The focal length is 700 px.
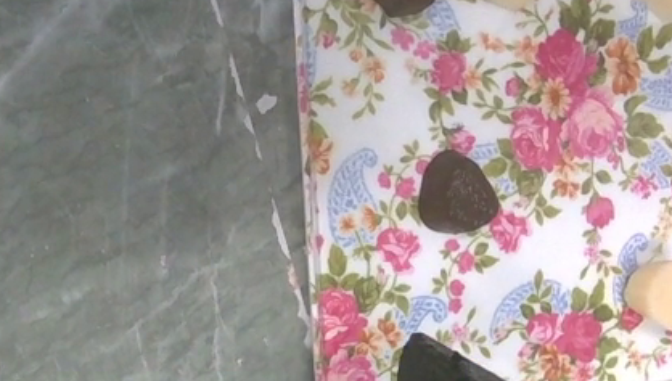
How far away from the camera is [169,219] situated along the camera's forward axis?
0.259 m

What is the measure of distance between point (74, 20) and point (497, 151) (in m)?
0.182

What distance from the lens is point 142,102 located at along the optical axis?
25.5 cm

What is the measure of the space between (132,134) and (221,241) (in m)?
0.053

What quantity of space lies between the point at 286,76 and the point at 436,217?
83 mm

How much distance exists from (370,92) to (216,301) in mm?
105

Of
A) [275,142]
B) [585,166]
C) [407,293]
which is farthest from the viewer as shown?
[585,166]

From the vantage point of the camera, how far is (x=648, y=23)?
1.153 ft

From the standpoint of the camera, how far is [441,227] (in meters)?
0.295

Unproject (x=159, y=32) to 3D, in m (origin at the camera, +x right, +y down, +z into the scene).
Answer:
(-0.066, -0.059, 0.259)

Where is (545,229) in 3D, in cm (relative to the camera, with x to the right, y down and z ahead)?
(9.1, 1.8, 32.6)

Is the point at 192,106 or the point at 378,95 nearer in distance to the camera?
the point at 192,106

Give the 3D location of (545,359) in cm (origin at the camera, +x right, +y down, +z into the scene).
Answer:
(9.3, 7.7, 32.7)

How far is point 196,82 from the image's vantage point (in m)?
0.264

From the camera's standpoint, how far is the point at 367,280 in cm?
29.0

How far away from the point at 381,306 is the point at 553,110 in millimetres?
117

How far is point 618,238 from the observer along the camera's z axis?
34.3cm

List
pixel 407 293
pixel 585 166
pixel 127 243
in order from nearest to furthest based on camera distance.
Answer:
pixel 127 243 < pixel 407 293 < pixel 585 166

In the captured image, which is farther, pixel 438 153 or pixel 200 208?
pixel 438 153

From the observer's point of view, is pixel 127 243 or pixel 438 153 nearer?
pixel 127 243

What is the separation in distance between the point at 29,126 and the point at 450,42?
17.4 cm

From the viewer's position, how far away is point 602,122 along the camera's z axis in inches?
13.36

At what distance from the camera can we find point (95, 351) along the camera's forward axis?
9.66 inches
